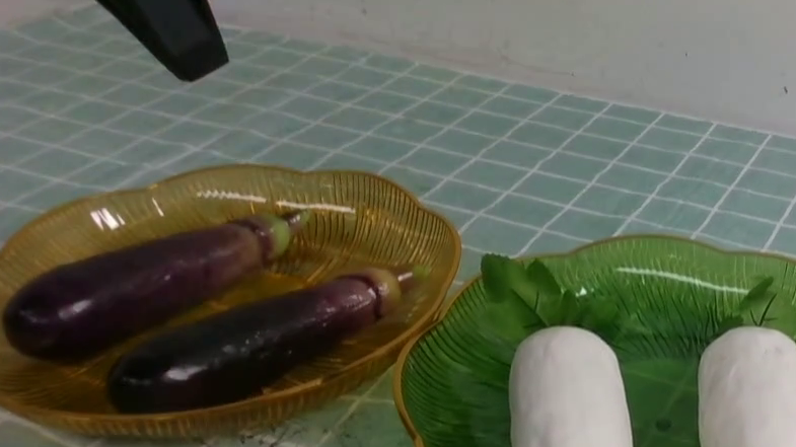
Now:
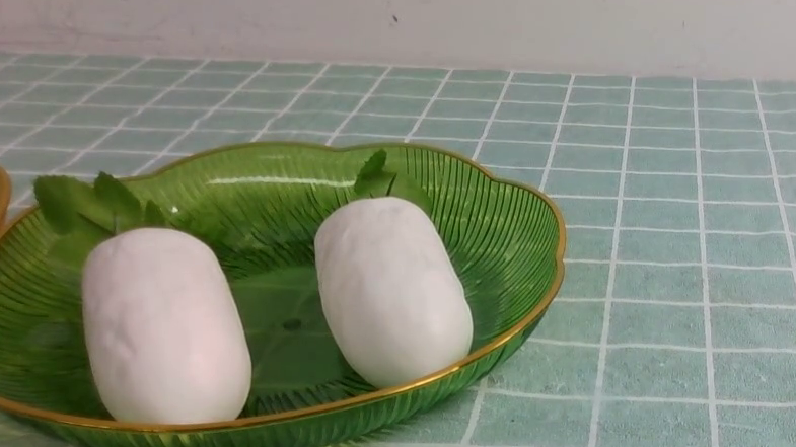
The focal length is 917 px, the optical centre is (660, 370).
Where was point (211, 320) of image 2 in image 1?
[613, 440]
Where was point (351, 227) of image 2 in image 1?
[738, 364]
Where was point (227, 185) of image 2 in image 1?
[627, 274]
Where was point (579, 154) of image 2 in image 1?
out of view
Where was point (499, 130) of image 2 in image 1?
out of view
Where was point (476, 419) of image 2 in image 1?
out of view
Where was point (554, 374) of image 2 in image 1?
out of view
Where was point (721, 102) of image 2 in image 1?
out of view
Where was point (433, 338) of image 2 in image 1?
out of view
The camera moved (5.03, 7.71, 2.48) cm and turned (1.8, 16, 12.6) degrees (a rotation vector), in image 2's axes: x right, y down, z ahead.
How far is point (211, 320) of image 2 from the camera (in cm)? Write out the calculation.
Match in image 1: (613, 440)
Lens distortion: small
Corrected for the turn = (613, 440) rotated by (-1.8, -16, -12.6) degrees = (368, 512)
Disparity in y = 512 - 320 = 192 px
Pixels from centre = 512 - 370 = 142 px
Depth = (focal length * move down - pixels from centre * move ahead) / disparity = (917 * 7.71 - 142 * 2.48) / 192 = (7070.07 - 352.16) / 192 = 6717.91 / 192 = 35.0 cm
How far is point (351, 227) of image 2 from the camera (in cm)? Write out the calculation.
Match in image 1: (738, 364)
Lens distortion: small
Corrected for the turn = (738, 364) rotated by (-1.8, -16, -12.6) degrees = (481, 404)
Disparity in y = 404 - 227 = 177 px
Pixels from centre = 404 - 370 = 34 px
Depth = (focal length * move down - pixels from centre * move ahead) / disparity = (917 * 7.71 - 34 * 2.48) / 177 = (7070.07 - 84.32) / 177 = 6985.75 / 177 = 39.5 cm
